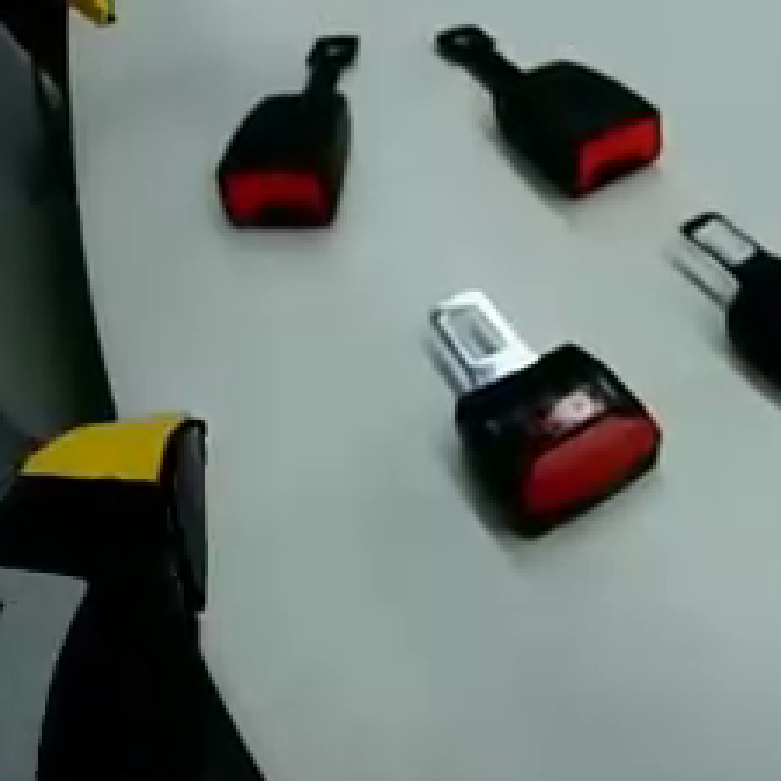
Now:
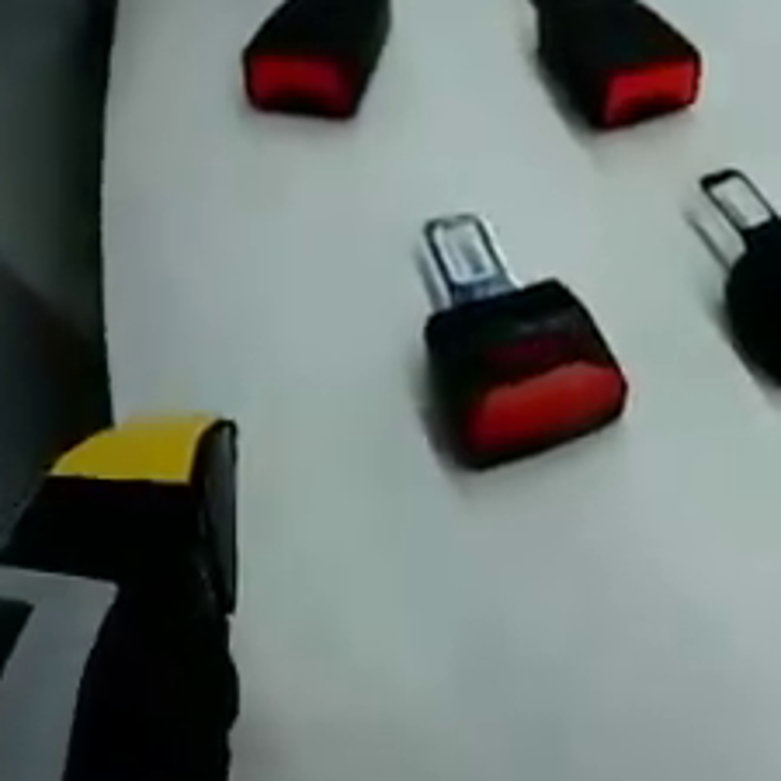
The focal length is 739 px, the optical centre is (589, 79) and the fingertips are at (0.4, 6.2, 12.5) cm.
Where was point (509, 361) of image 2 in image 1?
[545, 428]
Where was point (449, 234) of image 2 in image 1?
[455, 318]
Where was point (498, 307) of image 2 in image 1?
[522, 379]
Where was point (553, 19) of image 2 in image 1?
[508, 97]
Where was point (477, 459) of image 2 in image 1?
[531, 527]
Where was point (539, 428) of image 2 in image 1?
[585, 486]
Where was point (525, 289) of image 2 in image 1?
[543, 358]
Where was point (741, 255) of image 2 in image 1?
[735, 291]
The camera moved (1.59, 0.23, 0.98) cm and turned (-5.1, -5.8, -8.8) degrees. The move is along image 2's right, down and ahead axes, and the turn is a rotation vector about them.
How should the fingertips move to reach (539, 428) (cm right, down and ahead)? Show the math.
Same point in image 1: (585, 486)
Lens distortion: large, but it mostly cancels out here
With the camera's turn undone = (585, 486) rotated by (5.1, 5.8, 8.8) degrees = (603, 405)
Shift in x = 603 - 539 = 64 px
Pixels from centre = 603 - 589 = 14 px
Depth = (focal length × move right - pixels from centre × move ahead) / shift = (739 × 1.59 - 14 × 0.98) / 64 = (1175.01 - 13.72) / 64 = 1161.29 / 64 = 18.1 cm
Right of the camera ≈ -1.3 cm
Down from the camera ≈ 9.3 cm
From the fingertips = (right, down, depth) - fingertips = (-1.3, 9.3, 18.1) - (0.4, 6.2, 12.5) = (-1.7, 3.1, 5.6) cm
Between the fingers? no
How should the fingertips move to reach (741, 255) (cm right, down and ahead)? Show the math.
Same point in image 1: (735, 291)
Lens distortion: small
With the camera's turn undone = (735, 291) rotated by (5.1, 5.8, 8.8) degrees = (780, 251)
Shift in x = 780 - 741 = 39 px
Pixels from centre = 780 - 589 = 191 px
Depth = (focal length × move right - pixels from centre × move ahead) / shift = (739 × 1.59 - 191 × 0.98) / 39 = (1175.01 - 187.18) / 39 = 987.83 / 39 = 25.3 cm
Right of the camera ≈ 5.4 cm
Down from the camera ≈ 6.3 cm
From the fingertips = (right, down, depth) - fingertips = (5.4, 6.3, 25.3) - (0.4, 6.2, 12.5) = (5.0, 0.1, 12.8) cm
Between the fingers? no
